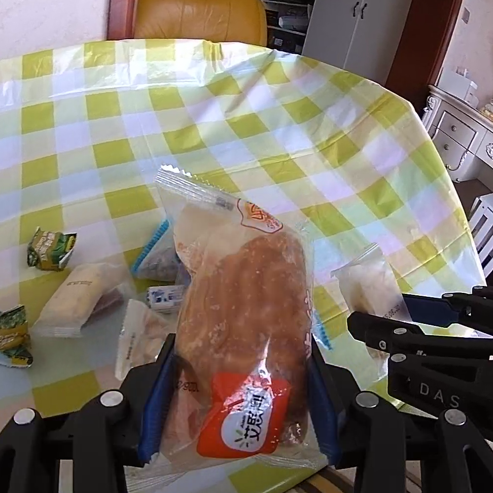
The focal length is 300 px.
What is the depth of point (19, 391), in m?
0.175
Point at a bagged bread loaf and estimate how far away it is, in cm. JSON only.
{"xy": [243, 329], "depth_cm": 9.6}
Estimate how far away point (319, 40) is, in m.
1.765
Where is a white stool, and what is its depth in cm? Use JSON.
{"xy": [492, 222], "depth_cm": 92.6}
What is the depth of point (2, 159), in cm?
32.5
